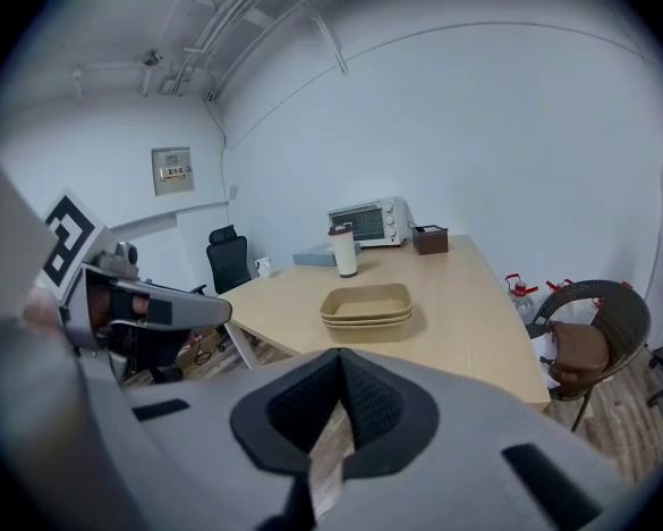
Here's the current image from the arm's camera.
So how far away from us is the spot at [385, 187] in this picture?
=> About 102 centimeters from the camera.
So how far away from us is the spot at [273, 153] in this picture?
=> About 146 centimeters from the camera.
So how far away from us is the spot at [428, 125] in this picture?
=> About 74 centimeters from the camera.
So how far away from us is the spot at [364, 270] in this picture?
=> About 66 centimeters from the camera.
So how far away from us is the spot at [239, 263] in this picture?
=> About 178 centimeters from the camera.
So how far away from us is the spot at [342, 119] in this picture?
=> About 100 centimeters from the camera.
